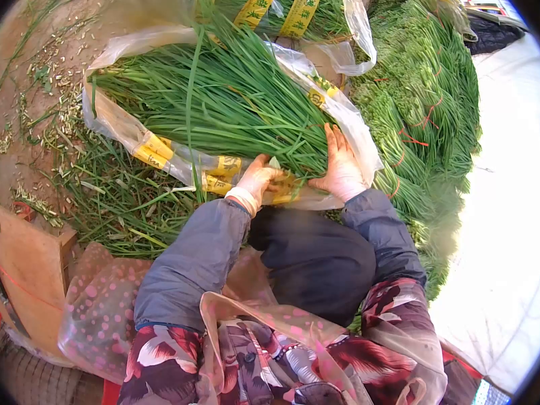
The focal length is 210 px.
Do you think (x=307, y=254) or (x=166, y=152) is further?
(x=166, y=152)

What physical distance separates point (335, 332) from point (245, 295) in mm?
213

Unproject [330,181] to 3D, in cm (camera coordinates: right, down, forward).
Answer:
(11.9, -4.0, 39.4)

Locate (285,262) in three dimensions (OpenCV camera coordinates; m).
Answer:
(0.025, 0.096, 0.321)

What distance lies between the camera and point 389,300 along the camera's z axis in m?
0.23

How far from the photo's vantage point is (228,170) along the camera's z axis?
404mm

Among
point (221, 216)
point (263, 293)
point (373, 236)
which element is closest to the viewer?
point (221, 216)

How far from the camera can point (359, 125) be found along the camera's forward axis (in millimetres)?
373

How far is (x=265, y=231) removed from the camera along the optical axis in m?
0.42

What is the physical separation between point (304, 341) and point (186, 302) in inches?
5.51

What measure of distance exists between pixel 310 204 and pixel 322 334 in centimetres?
27.1

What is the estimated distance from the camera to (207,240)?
0.26 metres

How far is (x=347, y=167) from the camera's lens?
378mm

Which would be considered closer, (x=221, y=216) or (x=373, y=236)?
(x=221, y=216)

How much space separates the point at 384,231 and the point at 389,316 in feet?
0.48

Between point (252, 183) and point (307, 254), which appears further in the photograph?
point (252, 183)

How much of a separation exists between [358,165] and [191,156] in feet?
1.08

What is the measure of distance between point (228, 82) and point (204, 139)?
0.12 metres

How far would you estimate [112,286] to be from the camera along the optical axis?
0.25 meters

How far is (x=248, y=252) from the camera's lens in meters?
0.55

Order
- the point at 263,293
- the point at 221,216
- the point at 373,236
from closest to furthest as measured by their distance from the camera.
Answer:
the point at 221,216 < the point at 373,236 < the point at 263,293

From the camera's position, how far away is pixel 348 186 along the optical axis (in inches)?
14.72

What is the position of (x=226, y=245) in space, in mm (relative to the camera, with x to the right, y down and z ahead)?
(-57, 58, 267)
